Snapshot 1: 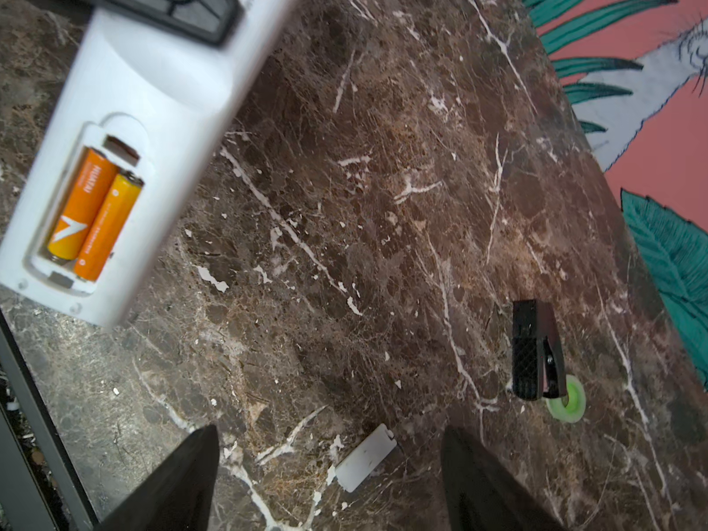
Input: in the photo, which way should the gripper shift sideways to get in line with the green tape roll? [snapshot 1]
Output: right
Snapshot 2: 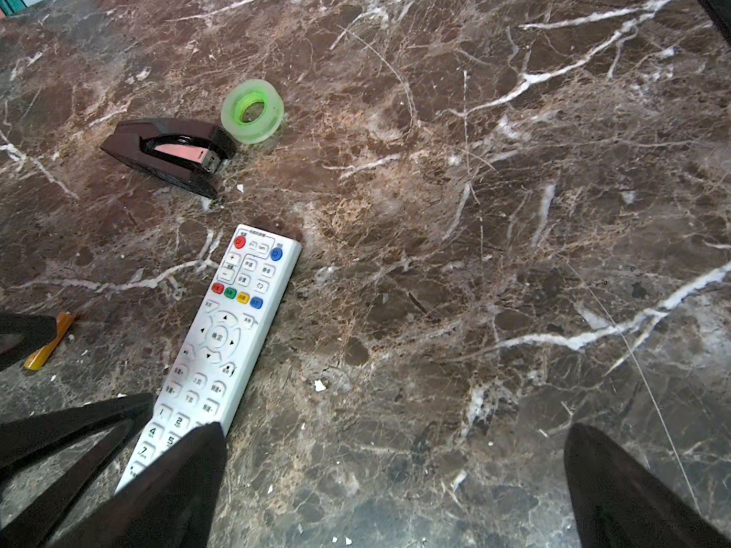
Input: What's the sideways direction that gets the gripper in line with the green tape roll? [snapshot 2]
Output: left
